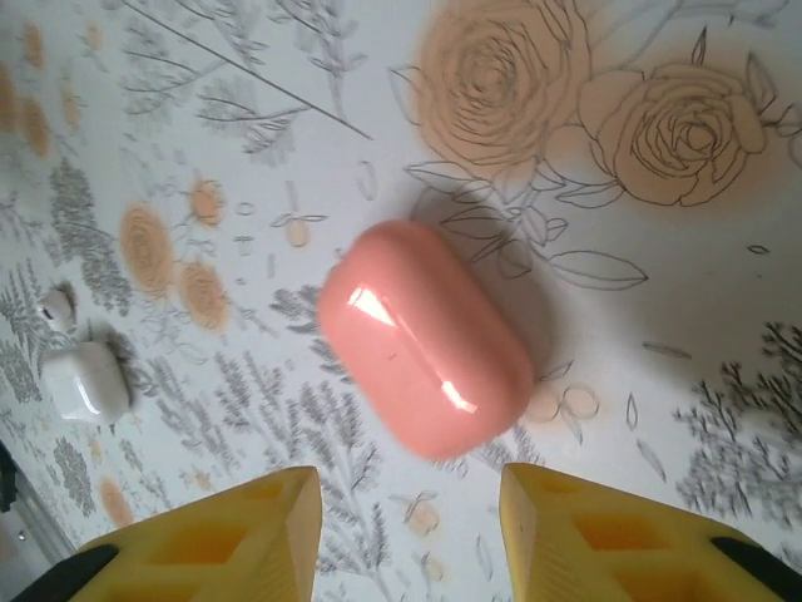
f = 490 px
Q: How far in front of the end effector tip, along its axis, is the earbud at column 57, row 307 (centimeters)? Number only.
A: 17.1
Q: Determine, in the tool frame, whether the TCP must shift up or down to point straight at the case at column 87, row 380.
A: down
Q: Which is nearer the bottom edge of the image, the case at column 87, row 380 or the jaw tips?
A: the jaw tips
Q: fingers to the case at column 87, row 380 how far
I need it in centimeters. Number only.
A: 22.0
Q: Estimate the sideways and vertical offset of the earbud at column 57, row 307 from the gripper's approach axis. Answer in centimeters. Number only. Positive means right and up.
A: (-19.1, -4.4)
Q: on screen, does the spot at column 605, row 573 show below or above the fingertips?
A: below
